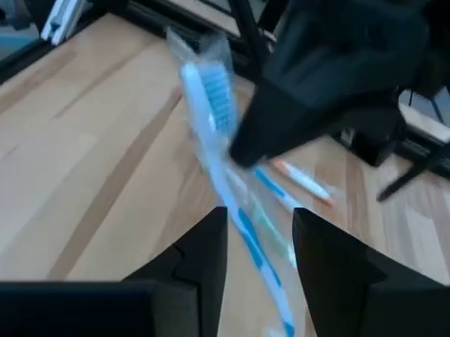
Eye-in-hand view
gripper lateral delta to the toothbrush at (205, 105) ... 2.0 centimeters left.
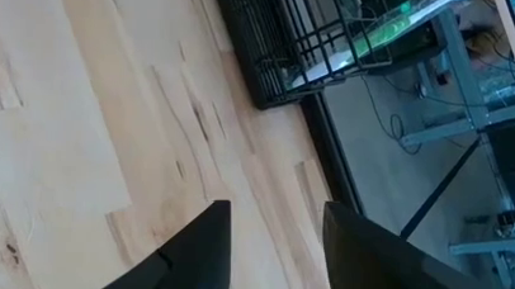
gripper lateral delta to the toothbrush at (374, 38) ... 10.2 centimeters right.
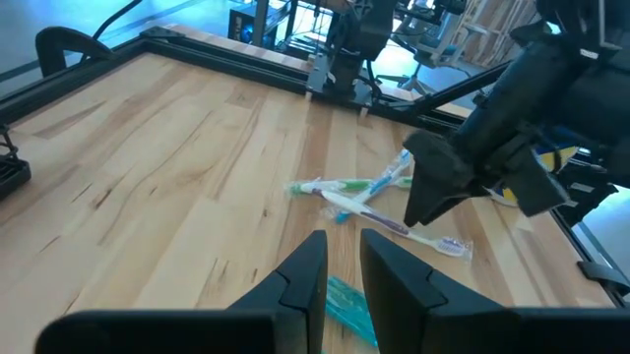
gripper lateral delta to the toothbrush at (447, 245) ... 14.3 centimeters right.
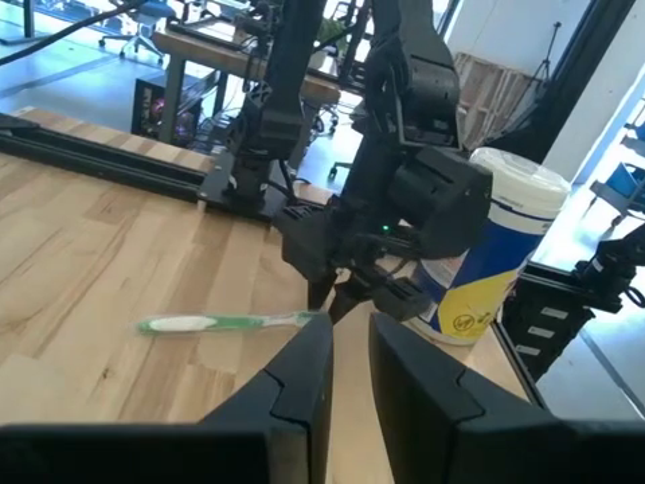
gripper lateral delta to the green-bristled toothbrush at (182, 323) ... 13.8 centimeters left.
